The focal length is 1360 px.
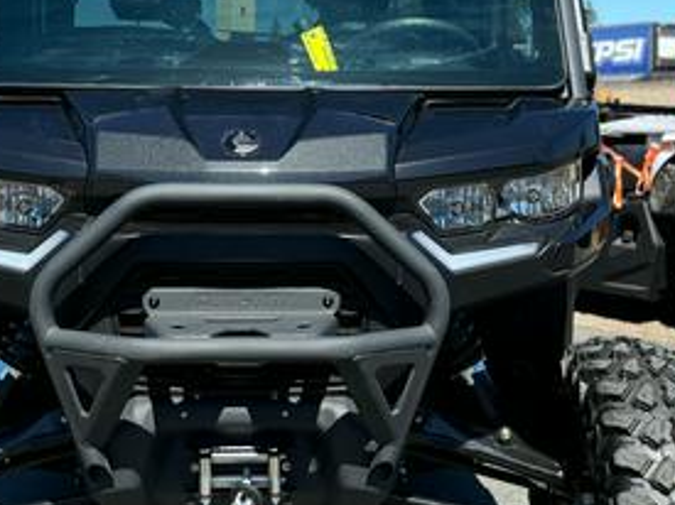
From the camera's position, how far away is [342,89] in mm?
3450

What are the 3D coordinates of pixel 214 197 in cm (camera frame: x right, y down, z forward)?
(-27, -12, 296)

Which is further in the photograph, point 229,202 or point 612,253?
point 612,253

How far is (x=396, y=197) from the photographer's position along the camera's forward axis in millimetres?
3127

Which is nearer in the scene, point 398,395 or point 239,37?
point 398,395

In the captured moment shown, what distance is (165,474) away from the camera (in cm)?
310

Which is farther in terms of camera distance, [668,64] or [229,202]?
[668,64]

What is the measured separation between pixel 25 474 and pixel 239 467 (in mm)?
3066

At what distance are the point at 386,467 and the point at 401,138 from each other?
763 millimetres

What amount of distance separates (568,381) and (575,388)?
0.20ft

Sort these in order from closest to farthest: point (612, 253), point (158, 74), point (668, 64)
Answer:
1. point (158, 74)
2. point (612, 253)
3. point (668, 64)

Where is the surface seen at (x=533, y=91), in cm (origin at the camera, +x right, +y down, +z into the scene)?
(51, -42, 356)

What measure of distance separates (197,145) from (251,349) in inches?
19.4

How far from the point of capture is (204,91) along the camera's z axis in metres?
3.39

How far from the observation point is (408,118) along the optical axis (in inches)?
129

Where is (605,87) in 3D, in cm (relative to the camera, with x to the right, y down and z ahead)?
(604, -375, 3091)

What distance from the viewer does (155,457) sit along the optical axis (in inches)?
121

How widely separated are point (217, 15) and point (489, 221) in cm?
106

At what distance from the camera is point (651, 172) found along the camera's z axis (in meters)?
10.7

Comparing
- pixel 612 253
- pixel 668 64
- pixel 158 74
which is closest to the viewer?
pixel 158 74

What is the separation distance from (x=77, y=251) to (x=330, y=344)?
0.59 meters

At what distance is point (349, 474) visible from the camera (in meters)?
3.09

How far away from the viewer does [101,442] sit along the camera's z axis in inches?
118
